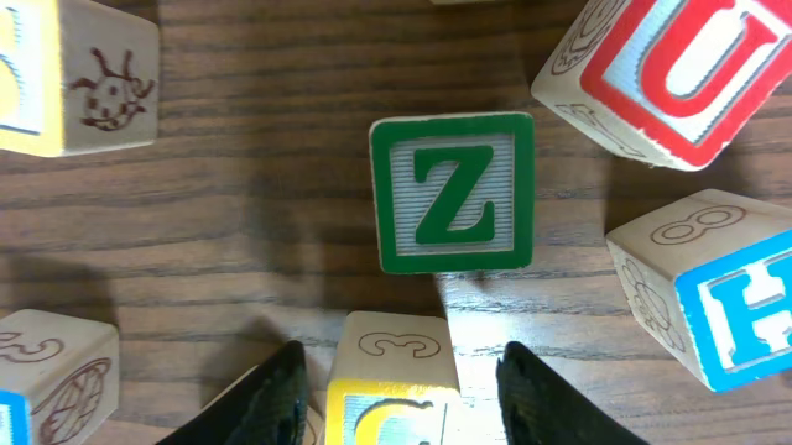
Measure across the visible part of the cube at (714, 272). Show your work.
Actual span ≈ 4.3 cm
Opposite edges: (688, 197), (753, 380)
Span in the image = sqrt((753 - 688)^2 + (380 - 197)^2) = 194 px
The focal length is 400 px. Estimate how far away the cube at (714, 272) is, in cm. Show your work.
Depth = focal length * actual span / span in the image = 400 * 4.3 / 194 = 8.9 cm
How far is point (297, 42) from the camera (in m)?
0.097
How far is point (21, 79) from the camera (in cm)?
7.2
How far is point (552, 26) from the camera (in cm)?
9.5
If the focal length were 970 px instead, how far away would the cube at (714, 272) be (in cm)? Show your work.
Depth = focal length * actual span / span in the image = 970 * 4.3 / 194 = 21.5 cm
